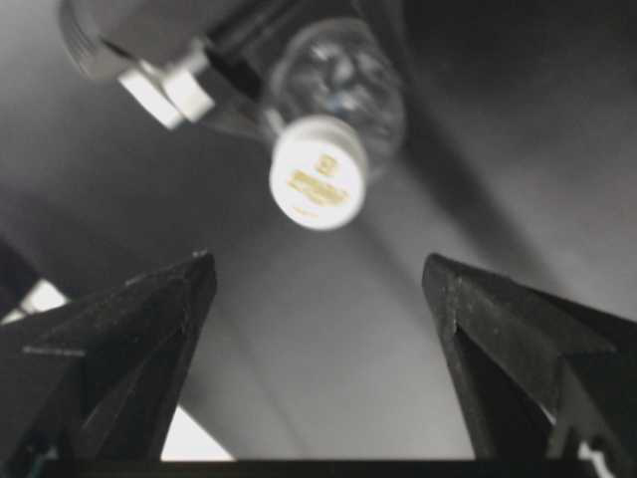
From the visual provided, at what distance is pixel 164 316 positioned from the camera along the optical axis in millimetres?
120

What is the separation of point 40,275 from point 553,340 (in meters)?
0.49

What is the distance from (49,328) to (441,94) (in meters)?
0.32

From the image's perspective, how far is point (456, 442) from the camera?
48.5 cm

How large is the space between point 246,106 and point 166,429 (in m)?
0.22

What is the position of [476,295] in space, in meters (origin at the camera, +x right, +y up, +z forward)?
(0.030, -0.009, 0.119)

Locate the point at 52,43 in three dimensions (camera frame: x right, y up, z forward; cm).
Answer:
(-17.0, 13.3, 41.9)

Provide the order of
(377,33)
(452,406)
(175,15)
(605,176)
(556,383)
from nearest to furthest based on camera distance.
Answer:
1. (556,383)
2. (175,15)
3. (377,33)
4. (605,176)
5. (452,406)

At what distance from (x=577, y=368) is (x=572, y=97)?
0.32 m

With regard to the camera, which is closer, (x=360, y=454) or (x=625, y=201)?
(x=625, y=201)

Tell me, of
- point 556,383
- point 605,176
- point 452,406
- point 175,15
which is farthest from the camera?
point 452,406

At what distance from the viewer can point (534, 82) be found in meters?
0.36

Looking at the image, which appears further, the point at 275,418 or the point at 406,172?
the point at 275,418

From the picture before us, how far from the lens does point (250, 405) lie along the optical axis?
0.52 m

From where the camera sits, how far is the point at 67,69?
16.74 inches

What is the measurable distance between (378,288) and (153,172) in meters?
0.17

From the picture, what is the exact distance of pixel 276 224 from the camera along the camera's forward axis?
0.44m

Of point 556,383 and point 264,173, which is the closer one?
point 556,383

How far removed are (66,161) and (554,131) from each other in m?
0.33

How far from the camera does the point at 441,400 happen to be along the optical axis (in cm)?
47.1

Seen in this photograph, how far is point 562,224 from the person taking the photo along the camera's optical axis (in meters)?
0.39

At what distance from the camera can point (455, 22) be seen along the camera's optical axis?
0.36 meters

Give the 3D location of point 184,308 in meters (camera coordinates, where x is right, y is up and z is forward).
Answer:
(-0.027, -0.012, 0.133)
